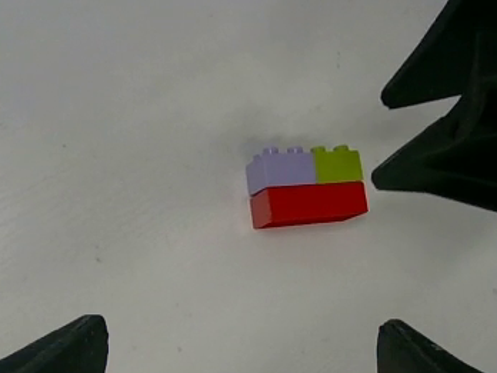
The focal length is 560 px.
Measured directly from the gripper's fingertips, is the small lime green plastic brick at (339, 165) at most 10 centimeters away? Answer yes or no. No
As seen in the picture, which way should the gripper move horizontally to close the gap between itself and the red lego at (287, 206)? Right
